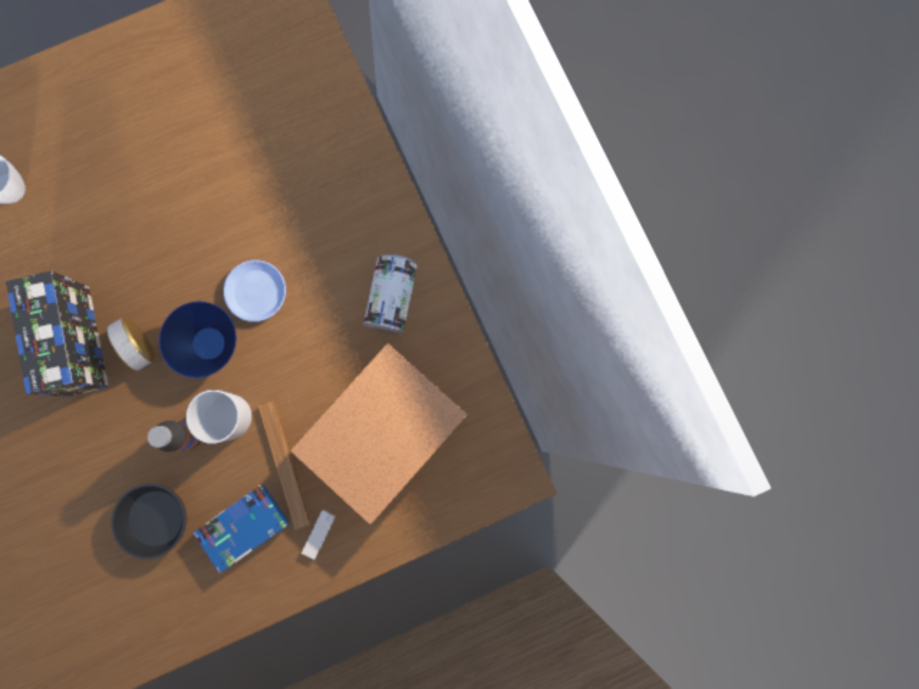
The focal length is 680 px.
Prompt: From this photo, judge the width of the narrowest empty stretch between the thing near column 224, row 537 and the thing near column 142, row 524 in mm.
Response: Around 14mm.

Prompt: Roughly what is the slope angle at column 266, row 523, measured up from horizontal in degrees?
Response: Around 0°.

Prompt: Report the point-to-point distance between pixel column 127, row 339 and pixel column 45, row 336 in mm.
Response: Around 114mm.

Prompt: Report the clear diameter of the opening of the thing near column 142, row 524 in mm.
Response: Around 110mm.

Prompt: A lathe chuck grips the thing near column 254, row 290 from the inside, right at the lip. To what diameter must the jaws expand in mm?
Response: Around 99mm.

